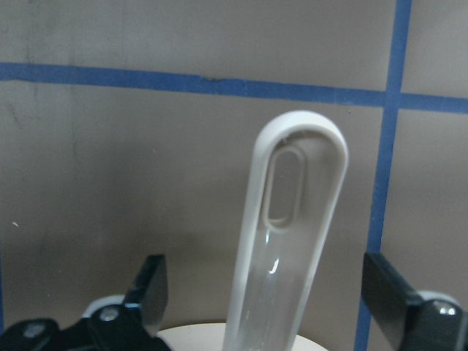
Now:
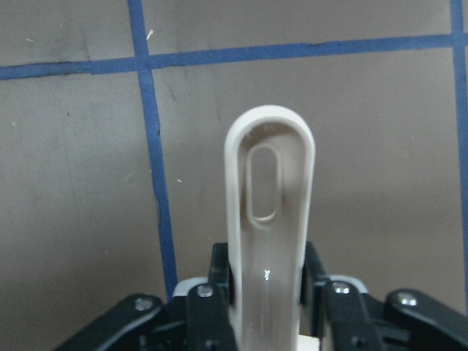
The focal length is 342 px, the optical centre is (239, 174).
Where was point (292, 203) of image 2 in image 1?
moved
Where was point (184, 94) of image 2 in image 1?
[32, 118]
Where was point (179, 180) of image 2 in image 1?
[15, 224]
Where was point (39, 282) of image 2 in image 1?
out of view
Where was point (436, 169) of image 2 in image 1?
[340, 250]
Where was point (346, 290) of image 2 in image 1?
on the gripper
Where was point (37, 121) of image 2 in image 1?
out of view
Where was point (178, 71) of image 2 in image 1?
[26, 87]
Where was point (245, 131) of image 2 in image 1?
moved
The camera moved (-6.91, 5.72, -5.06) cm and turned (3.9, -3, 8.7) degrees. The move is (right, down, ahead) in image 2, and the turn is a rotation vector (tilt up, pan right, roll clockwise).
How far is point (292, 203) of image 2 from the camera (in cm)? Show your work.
In image 1: it moved, so can't triangulate
Estimated depth ≈ 14.1 cm
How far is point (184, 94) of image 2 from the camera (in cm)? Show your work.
In image 1: (32, 118)
Lens distortion: small
Corrected for the turn = (32, 118) rotated by (-3.9, 3, -8.7) degrees = (53, 172)
Disparity in x = 53 - 184 = -131 px
Pixels from centre = 53 - 239 = -186 px
Depth = (focal length · move right - pixels from centre · move ahead) / disparity = (342 · (-6.91) - (-186) · (-5.06)) / (-131) = (-2363.22 - 941.16) / (-131) = -3304.38 / (-131) = 25.2 cm
